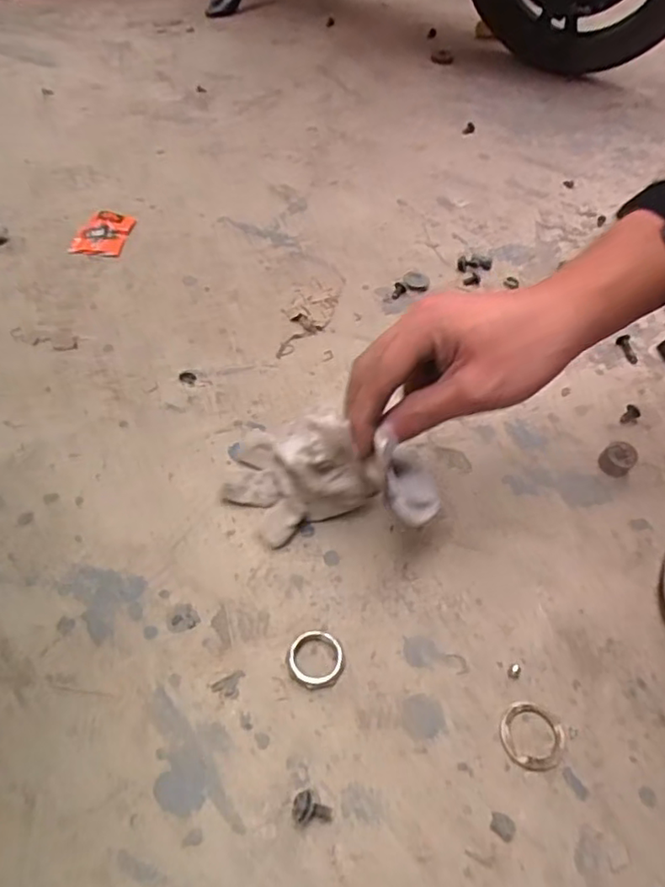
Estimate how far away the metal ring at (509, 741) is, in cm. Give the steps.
Edges: (532, 703), (532, 771)
Physical size ≈ 3.7 cm
Apparent size = 771 - 703 = 68 px
Focal length ≈ 610 px
Depth = focal length · physical size / apparent size = 610 · 3.7 / 68 = 33.2 cm
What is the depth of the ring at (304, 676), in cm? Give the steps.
Edges: (315, 630), (315, 689)
Physical size ≈ 3.4 cm
Apparent size = 689 - 630 = 59 px
Depth = focal length · physical size / apparent size = 610 · 3.4 / 59 = 35.2 cm
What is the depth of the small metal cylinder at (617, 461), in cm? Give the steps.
Edges: (597, 459), (638, 459)
Physical size ≈ 2.9 cm
Apparent size = 638 - 597 = 41 px
Depth = focal length · physical size / apparent size = 610 · 2.9 / 41 = 43.1 cm
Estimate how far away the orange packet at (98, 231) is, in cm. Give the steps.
Edges: (69, 251), (135, 219)
Physical size ≈ 7.3 cm
Apparent size = √((135 - 69)² + (251 - 219)²) = 73 px
Depth = focal length · physical size / apparent size = 610 · 7.3 / 73 = 61.0 cm
